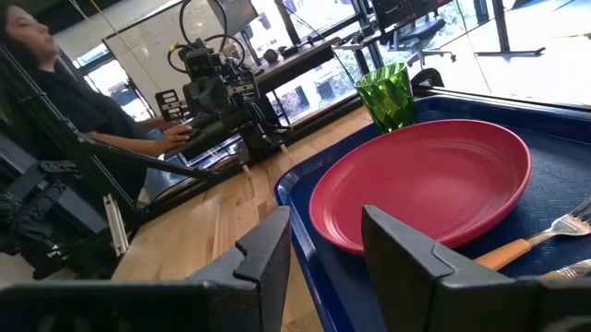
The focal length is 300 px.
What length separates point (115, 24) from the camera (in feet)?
10.013

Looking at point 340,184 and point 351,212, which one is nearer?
point 351,212

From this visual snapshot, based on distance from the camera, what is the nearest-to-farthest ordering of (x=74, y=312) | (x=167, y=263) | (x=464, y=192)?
(x=74, y=312) → (x=464, y=192) → (x=167, y=263)

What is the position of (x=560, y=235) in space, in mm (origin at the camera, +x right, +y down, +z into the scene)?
(222, 58, 252)

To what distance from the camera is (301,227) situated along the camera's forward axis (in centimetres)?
43.0

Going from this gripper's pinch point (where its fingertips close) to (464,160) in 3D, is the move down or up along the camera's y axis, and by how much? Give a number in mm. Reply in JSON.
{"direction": "up", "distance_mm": 27}

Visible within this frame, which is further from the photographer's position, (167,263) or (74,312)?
(167,263)

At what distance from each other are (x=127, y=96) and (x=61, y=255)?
309.4cm

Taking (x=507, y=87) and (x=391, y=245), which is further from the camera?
(x=507, y=87)

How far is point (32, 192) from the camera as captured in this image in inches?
30.30

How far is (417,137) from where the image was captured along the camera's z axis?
0.443m

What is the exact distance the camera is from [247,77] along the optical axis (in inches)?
22.19

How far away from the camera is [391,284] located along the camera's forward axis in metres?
0.079

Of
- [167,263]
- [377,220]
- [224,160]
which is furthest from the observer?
[224,160]

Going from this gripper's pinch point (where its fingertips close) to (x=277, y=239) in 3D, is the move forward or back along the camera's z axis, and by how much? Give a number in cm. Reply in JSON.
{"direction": "back", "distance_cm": 3.2}

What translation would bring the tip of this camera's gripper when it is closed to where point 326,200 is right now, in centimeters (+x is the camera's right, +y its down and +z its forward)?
(2.6, 2.8, 31.0)

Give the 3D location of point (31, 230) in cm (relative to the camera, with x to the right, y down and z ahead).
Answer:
(-65.7, 15.4, 72.3)

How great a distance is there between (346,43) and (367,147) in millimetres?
2517

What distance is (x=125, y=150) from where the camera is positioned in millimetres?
705

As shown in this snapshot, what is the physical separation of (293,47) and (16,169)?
1.075 metres

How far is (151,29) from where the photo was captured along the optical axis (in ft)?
9.467

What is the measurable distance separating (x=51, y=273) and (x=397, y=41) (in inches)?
145.64

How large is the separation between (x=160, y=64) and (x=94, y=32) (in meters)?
0.810

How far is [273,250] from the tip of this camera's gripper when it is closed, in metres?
0.042

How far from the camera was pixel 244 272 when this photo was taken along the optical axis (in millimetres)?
60

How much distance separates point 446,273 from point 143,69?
138.37 inches

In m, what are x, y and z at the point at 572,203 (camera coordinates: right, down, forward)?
(0.251, 0.033, 0.272)
